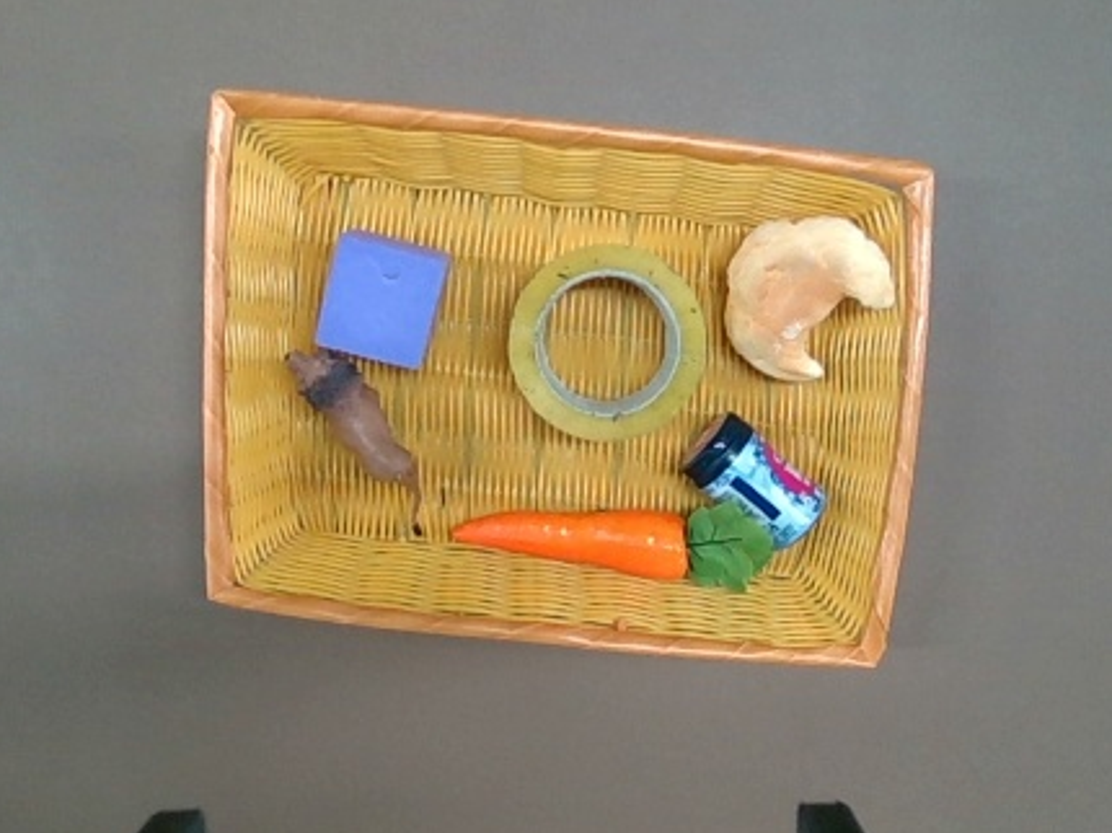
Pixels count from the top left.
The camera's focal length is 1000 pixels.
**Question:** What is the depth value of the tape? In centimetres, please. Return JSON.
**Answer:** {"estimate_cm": 58.6}

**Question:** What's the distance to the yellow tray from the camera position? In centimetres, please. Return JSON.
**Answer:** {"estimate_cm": 61.2}

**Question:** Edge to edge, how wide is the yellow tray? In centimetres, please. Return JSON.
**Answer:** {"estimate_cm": 39.5}

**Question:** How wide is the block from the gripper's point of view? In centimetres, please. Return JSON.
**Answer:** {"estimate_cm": 6.1}

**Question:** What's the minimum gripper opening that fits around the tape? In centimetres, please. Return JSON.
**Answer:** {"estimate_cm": 11.1}

